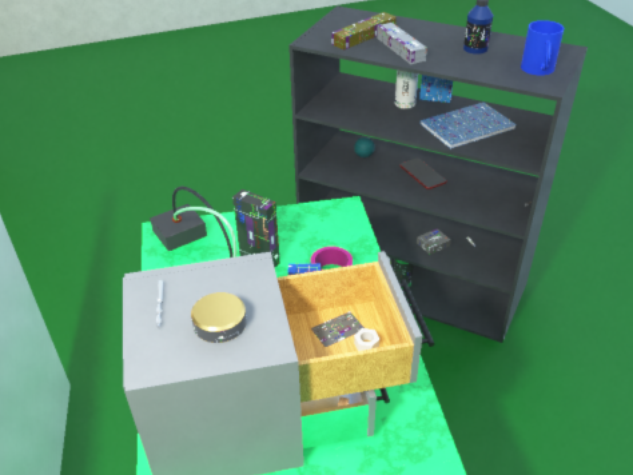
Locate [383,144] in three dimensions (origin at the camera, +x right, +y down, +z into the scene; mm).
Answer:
(227, -312, 2324)

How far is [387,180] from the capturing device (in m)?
2.160

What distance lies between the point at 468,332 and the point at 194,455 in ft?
4.388

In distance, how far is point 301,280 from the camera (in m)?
1.227

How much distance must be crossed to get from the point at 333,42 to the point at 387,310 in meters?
0.981

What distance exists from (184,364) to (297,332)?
0.279 metres

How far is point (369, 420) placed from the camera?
3.916 ft

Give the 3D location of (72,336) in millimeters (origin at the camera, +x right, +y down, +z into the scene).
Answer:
(-820, 335, 2263)

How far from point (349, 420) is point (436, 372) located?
0.993 m

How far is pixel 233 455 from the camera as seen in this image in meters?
1.134

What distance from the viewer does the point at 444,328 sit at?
89.15 inches

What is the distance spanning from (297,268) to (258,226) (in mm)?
136

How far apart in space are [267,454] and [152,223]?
2.448 ft

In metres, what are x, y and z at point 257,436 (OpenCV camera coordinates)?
(-0.098, 0.331, 1.115)

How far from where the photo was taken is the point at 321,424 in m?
1.175

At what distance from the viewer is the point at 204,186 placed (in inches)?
115.30

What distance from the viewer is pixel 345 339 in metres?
1.226

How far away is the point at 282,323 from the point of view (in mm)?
1078
